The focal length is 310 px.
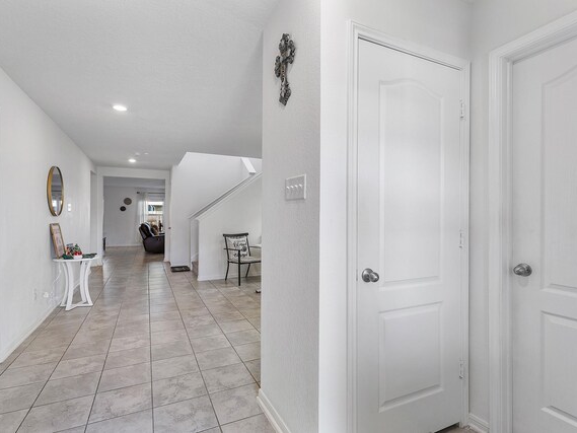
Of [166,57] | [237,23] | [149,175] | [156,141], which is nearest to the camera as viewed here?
[237,23]

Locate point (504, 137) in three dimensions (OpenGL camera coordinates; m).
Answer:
(1.10, 0.40, -1.60)

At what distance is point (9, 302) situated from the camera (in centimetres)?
267

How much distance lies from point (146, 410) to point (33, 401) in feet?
2.46

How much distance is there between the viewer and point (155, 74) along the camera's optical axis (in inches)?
103

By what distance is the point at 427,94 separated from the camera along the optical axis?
160 centimetres

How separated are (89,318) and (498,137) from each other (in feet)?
13.6

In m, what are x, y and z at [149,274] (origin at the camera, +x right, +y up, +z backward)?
(-2.79, -1.16, -6.27)

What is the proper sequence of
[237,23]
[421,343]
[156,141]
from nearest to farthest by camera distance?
[421,343] < [237,23] < [156,141]

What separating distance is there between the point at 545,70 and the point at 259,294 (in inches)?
160

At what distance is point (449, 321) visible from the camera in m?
1.68

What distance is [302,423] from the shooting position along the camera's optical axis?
4.71 ft

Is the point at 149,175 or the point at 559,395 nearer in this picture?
the point at 559,395

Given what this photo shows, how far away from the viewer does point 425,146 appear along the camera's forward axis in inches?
62.7

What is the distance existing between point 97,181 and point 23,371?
6.15 m

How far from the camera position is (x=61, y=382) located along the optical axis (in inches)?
85.4

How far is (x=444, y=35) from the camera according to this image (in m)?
1.68

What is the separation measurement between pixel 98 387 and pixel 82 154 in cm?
489

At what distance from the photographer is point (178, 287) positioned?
5.14 m

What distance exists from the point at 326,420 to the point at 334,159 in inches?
43.7

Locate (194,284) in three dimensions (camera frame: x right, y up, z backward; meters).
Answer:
(-1.62, -1.17, -5.38)

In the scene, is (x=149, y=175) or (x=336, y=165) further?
(x=149, y=175)

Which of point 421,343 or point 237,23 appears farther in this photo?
point 237,23
